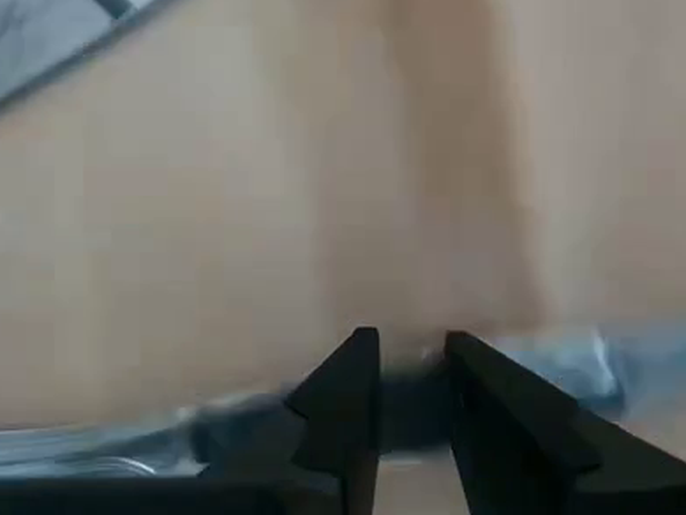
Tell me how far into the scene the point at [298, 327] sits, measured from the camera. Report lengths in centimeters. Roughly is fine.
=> Approximately 12 centimeters
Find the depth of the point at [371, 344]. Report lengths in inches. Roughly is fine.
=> Approximately 4 inches
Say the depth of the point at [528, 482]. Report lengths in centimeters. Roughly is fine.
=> Approximately 7 centimeters
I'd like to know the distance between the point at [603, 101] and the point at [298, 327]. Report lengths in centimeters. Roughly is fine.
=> Approximately 8 centimeters
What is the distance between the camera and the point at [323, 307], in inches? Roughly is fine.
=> Approximately 5 inches
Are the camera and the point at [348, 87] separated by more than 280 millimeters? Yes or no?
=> No
